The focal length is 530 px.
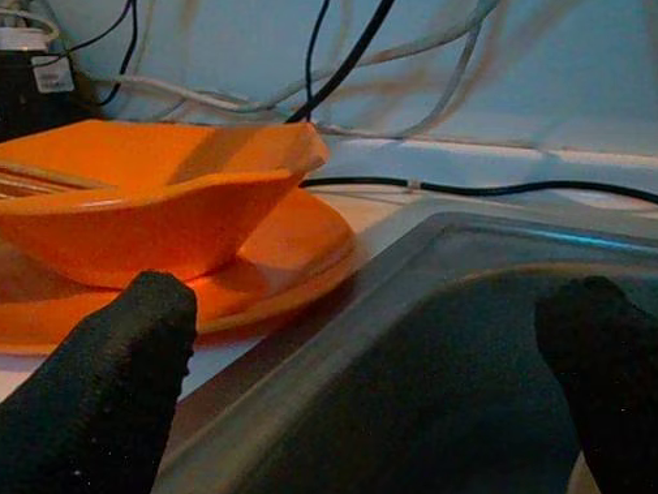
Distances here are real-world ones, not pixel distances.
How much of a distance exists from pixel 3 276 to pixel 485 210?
0.923 feet

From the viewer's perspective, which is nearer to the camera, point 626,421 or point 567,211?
point 626,421

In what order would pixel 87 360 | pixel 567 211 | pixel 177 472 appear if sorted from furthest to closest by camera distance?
1. pixel 567 211
2. pixel 177 472
3. pixel 87 360

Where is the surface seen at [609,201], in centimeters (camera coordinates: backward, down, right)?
(-33.9, -3.0, 18.3)

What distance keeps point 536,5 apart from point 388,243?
0.187m

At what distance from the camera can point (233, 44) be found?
472mm

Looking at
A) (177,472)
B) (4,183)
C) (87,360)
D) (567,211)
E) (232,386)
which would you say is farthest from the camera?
(567,211)

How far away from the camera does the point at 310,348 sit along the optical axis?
202 mm

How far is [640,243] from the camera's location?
0.935 feet

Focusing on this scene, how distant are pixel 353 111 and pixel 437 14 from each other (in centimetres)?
9.7

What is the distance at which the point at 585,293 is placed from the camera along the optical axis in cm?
8.9

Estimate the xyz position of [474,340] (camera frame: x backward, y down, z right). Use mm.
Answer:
(-265, 48, 75)

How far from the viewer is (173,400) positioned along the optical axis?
0.087 meters

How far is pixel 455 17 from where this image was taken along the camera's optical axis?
37.2cm

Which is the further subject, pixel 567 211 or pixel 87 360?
pixel 567 211

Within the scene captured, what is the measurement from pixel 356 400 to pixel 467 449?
10.9 centimetres

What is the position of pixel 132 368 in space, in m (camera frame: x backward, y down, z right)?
(-0.073, 0.017, -0.027)

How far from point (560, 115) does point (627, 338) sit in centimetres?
31.8

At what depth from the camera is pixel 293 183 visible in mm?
219

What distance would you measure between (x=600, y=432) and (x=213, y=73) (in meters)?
0.480

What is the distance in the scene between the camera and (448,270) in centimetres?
27.5

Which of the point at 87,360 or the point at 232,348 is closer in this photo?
the point at 87,360

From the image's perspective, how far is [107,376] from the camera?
6.9cm
